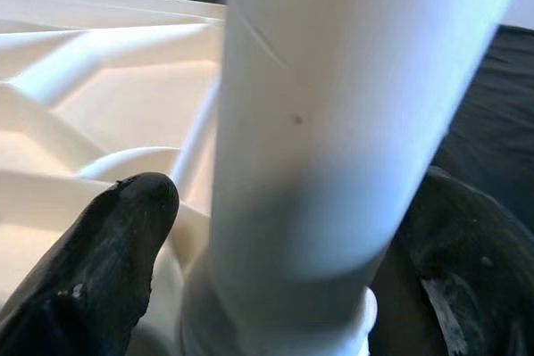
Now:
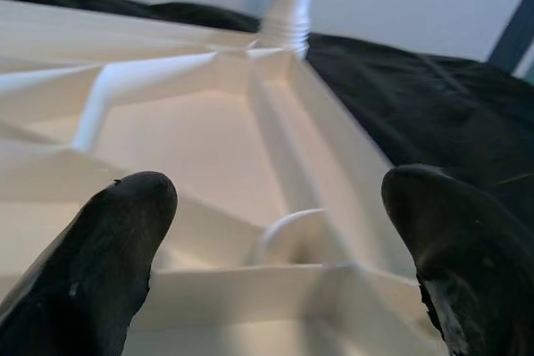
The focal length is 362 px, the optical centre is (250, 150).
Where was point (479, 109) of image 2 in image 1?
out of view
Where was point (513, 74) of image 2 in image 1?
out of view
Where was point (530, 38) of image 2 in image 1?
out of view
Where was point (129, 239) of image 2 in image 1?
on the gripper
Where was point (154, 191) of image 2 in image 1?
on the gripper
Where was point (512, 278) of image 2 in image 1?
on the gripper
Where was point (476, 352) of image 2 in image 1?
on the gripper
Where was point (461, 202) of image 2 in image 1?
on the gripper
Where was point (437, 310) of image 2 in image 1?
on the gripper
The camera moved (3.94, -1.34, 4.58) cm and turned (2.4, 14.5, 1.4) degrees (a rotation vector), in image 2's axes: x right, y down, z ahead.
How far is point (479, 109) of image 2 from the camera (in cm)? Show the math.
Match in image 1: out of view, so can't triangulate
Depth by eye ≈ 45.2 cm
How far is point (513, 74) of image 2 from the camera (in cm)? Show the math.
Match in image 1: out of view, so can't triangulate
Depth by eye ≈ 63.0 cm
